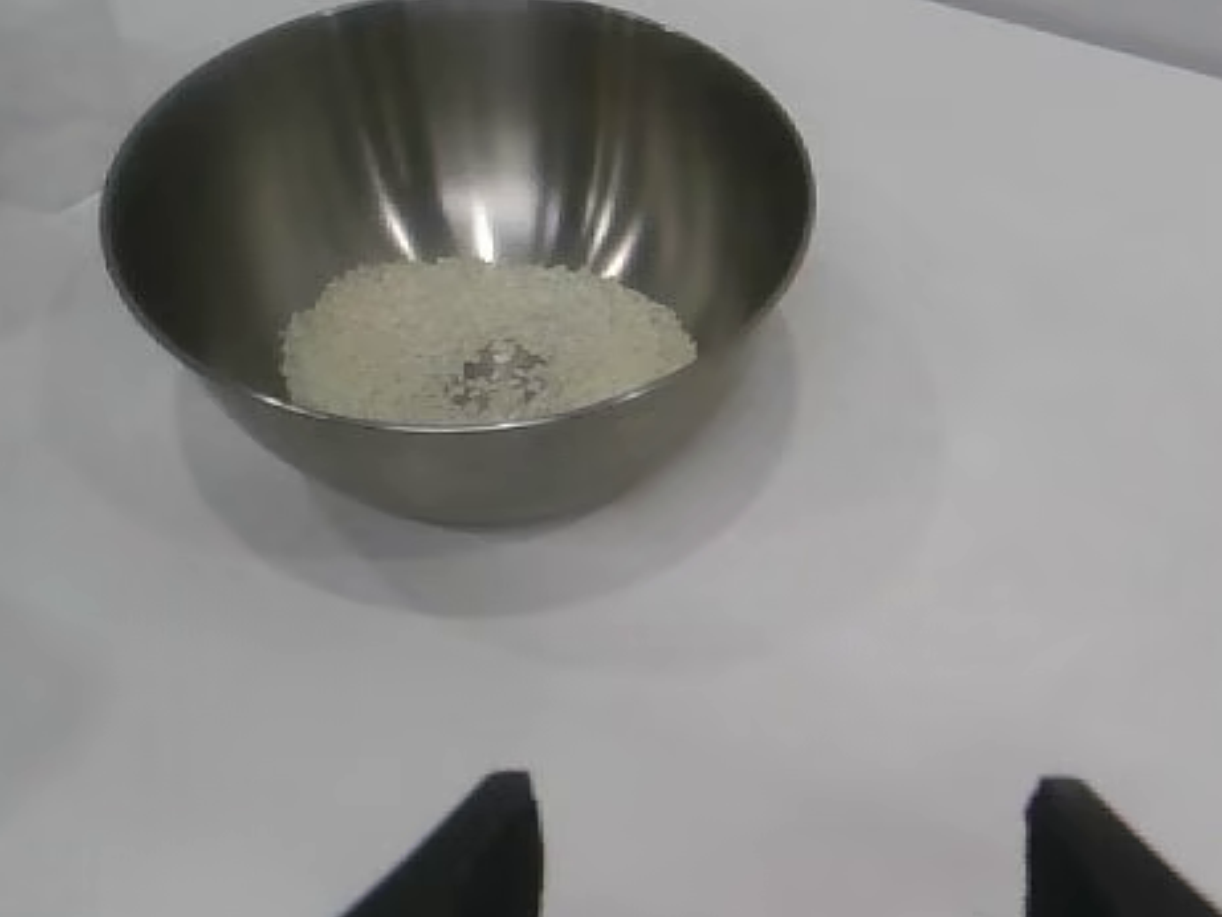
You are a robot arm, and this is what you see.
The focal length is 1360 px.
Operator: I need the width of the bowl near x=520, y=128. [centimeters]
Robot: roughly 20.5 centimeters
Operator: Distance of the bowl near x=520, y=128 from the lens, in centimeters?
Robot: roughly 50.5 centimeters
